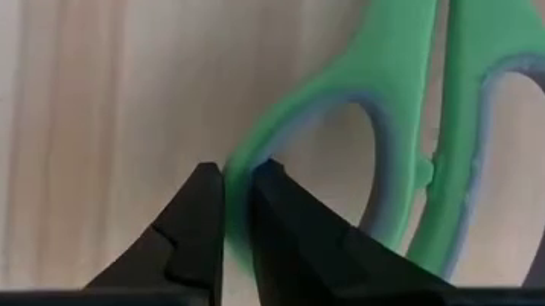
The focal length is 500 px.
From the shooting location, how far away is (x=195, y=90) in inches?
4.85

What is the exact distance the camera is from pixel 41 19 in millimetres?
115

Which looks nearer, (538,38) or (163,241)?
(163,241)

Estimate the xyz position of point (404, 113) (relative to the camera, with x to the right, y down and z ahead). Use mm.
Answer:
(26, -8, 103)

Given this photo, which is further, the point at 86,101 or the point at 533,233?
the point at 533,233

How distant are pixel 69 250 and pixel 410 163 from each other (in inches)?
3.34

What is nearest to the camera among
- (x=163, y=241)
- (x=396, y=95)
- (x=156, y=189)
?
(x=163, y=241)

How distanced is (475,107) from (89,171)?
0.089 meters

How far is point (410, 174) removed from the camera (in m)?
0.105

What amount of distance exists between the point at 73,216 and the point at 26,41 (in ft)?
0.151

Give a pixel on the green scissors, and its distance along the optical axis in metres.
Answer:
[407,3], 0.103 metres

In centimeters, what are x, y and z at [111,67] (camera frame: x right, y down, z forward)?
(-4.0, -2.1, 11.9)

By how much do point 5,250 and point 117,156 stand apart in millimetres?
38

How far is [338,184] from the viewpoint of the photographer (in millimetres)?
128

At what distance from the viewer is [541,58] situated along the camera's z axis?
0.343 feet

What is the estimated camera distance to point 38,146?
0.119 metres

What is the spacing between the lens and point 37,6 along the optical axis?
0.114 m

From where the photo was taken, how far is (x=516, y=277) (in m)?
0.144
